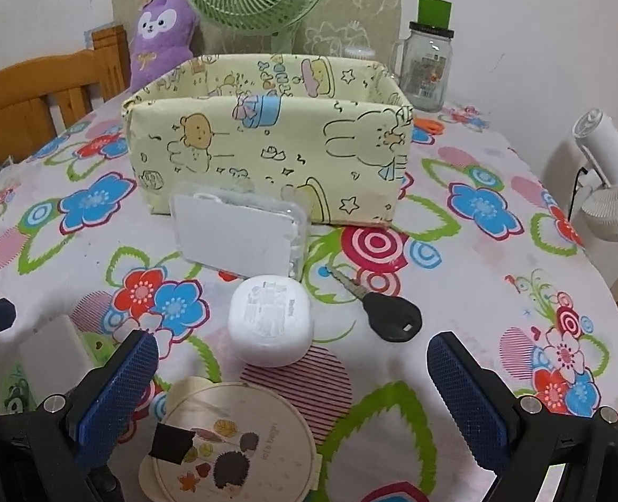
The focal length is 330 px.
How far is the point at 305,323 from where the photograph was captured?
0.163m

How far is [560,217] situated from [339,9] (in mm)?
507

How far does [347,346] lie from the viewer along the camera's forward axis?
17.5 cm

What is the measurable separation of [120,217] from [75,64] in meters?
0.599

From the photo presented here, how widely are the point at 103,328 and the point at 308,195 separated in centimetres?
16.3

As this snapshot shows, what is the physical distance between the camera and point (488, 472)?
119 mm

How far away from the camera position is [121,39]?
49.0 cm

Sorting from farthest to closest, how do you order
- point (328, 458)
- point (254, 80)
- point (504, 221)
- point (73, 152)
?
point (73, 152) → point (254, 80) → point (504, 221) → point (328, 458)

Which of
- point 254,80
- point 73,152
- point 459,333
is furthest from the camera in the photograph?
point 73,152

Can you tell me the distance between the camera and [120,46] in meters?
0.496

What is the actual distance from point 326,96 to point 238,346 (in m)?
0.262

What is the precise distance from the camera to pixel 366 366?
0.166 metres

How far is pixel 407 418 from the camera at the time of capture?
145 mm

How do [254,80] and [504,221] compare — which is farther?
[254,80]

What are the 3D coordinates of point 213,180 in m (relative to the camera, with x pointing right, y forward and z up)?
(-0.066, 0.216, 0.049)

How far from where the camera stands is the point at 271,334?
0.510 feet

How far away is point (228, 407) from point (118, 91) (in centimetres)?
70.2

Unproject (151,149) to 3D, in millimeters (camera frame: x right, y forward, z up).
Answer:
(-106, 195, 68)

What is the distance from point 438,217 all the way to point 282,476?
0.227 m

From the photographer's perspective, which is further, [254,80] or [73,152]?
[73,152]

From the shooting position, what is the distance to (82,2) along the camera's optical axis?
43.1cm

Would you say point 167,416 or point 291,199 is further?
point 291,199

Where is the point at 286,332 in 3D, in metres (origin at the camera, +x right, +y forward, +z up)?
(-0.011, 0.157, -0.040)
